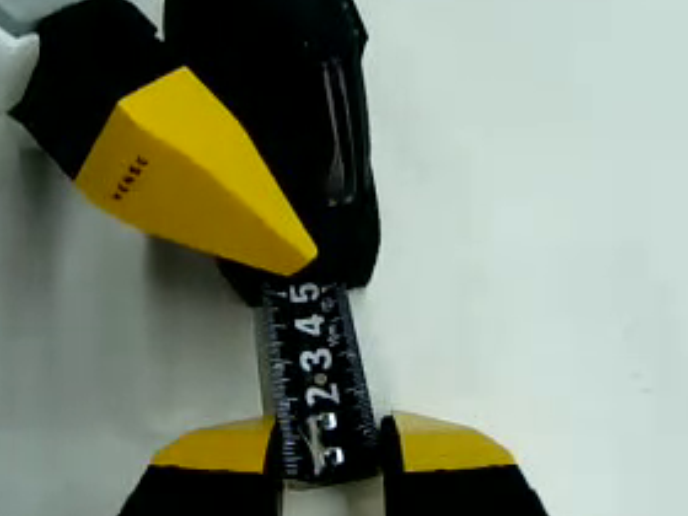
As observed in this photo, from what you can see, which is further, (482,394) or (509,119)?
(509,119)

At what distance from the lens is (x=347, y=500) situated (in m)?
0.124

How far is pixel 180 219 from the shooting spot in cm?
10.2

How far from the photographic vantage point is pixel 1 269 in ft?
0.524

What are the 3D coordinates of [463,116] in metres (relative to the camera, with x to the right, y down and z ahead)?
(0.046, -0.052, 0.189)

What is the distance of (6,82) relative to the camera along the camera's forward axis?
7.9 centimetres

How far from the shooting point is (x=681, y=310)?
144mm

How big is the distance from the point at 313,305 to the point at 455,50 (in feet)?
0.443

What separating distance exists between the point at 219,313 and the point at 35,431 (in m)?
0.069

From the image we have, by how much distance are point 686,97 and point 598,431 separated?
15.8cm

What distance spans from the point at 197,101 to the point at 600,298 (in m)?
0.128

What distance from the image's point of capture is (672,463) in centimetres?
12.1

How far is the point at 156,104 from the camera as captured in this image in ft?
0.298

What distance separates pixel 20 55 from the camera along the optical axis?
7.7 centimetres

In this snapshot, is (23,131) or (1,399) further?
(23,131)

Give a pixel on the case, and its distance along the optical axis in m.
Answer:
(293, 74), 0.104 m

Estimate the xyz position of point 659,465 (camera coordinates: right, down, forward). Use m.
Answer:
(0.089, 0.063, 0.121)

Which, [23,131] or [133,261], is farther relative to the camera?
[23,131]
